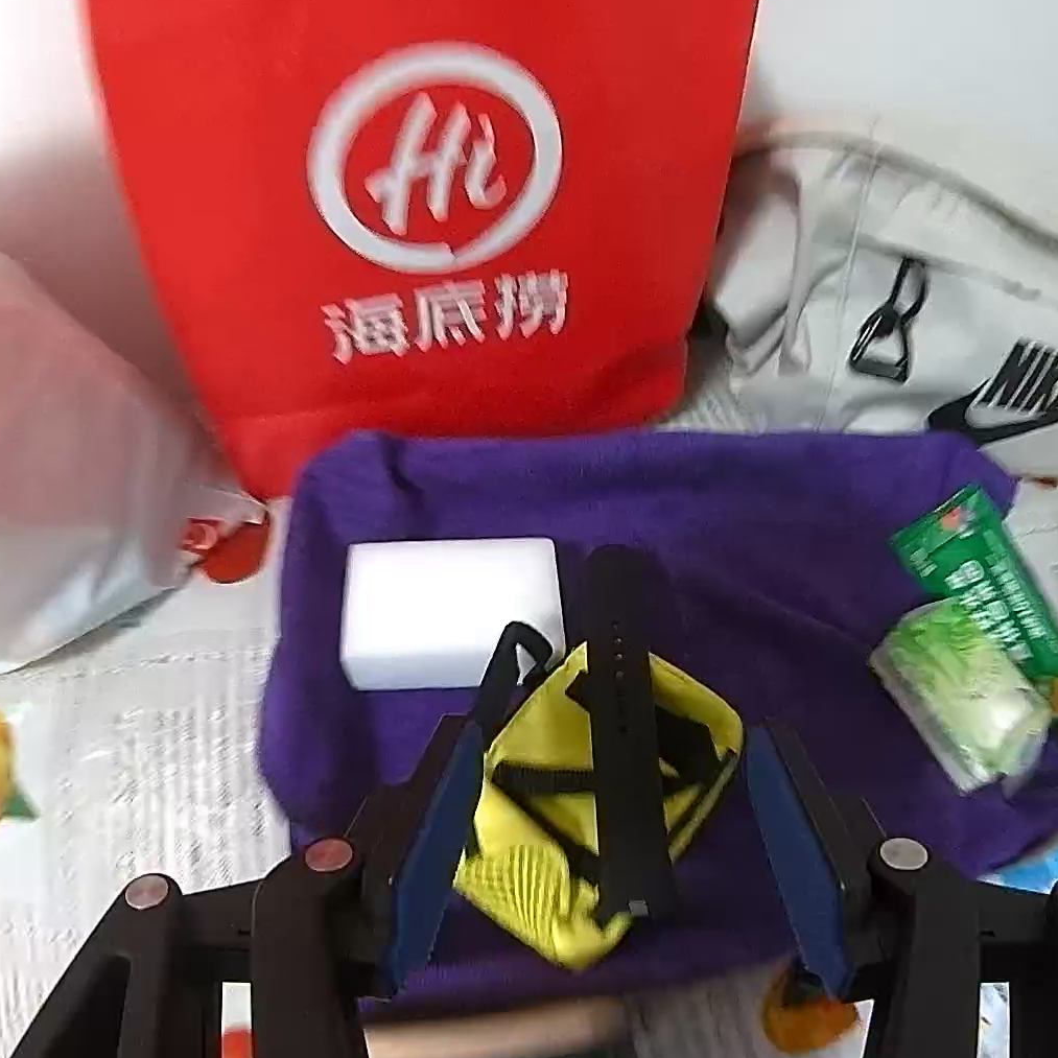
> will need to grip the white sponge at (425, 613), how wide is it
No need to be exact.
Roughly 55mm.
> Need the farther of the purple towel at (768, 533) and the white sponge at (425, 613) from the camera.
The purple towel is the farther one.
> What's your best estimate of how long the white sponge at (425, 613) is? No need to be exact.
It measures roughly 79mm.
